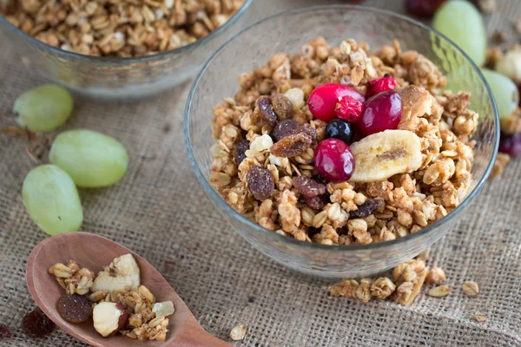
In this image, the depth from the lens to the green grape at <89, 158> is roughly 42 cm.
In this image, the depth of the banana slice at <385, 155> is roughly 36 cm.
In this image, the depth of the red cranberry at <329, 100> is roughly 38 cm.
